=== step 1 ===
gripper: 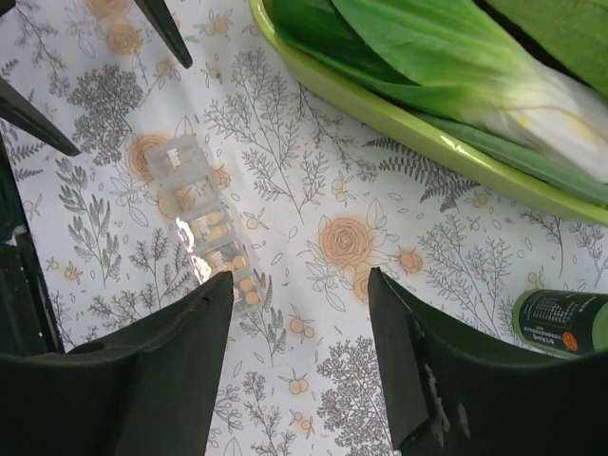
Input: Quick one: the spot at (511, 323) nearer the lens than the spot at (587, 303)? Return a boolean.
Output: False
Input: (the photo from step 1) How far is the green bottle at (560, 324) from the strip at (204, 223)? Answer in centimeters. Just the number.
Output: 26.5
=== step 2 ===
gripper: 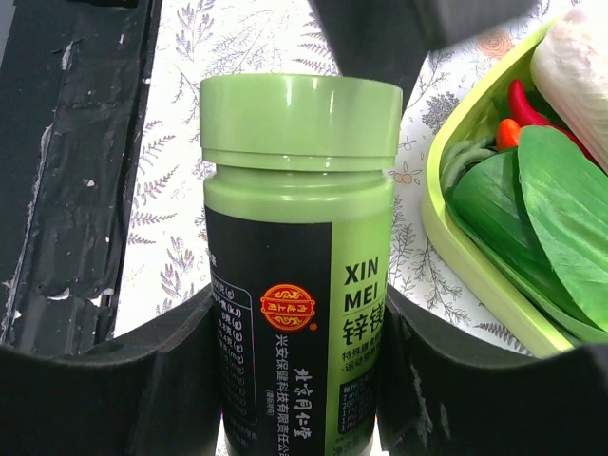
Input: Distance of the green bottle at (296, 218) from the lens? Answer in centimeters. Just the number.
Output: 7.6
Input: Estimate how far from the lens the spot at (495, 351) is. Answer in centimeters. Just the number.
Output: 7.2
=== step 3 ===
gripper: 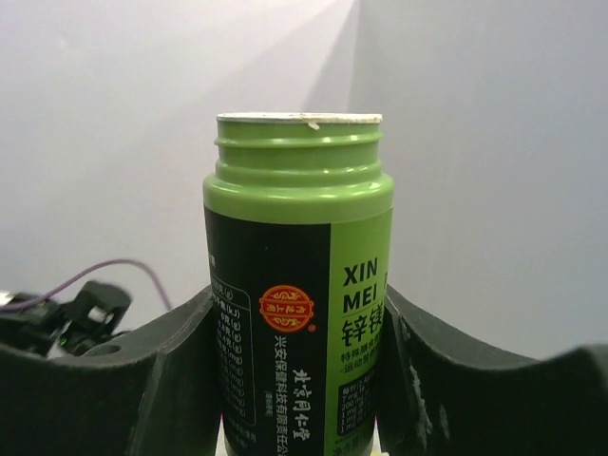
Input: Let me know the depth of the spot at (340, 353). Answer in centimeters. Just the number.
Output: 9.2
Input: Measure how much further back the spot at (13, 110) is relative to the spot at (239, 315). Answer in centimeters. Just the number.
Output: 53.3
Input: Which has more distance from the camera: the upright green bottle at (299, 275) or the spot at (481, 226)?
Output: spot at (481, 226)
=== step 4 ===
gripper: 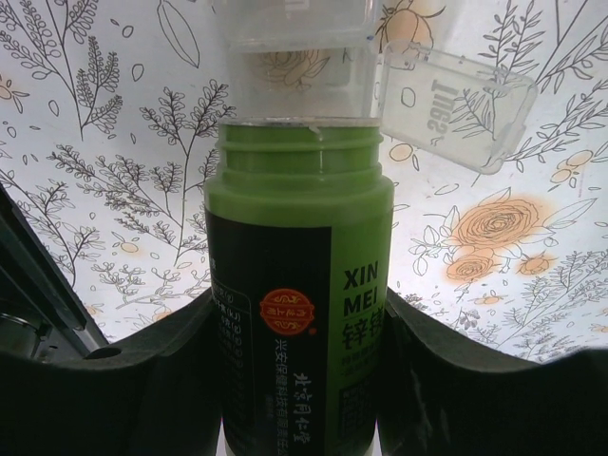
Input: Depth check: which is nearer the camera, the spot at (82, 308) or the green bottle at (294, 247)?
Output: green bottle at (294, 247)
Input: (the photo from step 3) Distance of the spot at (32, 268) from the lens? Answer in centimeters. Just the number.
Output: 75.6
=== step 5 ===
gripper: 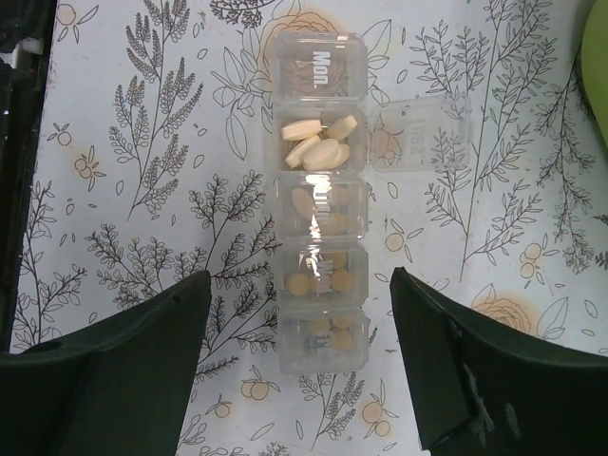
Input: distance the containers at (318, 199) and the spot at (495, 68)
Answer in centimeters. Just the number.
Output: 11.3
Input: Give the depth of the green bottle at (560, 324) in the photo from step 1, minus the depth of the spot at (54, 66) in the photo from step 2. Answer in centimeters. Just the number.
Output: -8.3
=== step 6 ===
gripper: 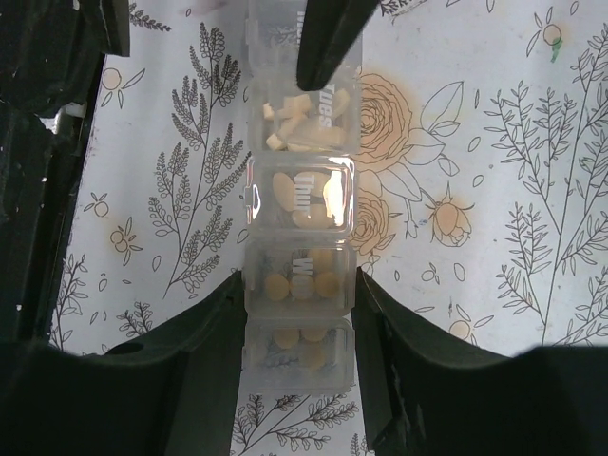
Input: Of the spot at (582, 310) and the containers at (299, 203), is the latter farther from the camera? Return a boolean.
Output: False
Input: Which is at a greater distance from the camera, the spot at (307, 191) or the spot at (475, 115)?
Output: spot at (475, 115)
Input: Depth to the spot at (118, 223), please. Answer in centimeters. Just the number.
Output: 15.0
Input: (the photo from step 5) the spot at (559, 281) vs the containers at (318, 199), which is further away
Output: spot at (559, 281)
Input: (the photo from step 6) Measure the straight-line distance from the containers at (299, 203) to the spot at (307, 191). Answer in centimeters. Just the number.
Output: 0.5
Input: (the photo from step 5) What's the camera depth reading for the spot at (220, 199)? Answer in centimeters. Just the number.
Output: 17.3
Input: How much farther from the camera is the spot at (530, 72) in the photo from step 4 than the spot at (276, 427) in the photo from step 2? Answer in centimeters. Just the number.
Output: 3.2
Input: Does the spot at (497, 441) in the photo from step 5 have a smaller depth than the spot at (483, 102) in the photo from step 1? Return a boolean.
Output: True
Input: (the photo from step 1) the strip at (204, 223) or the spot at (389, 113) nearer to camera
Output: spot at (389, 113)
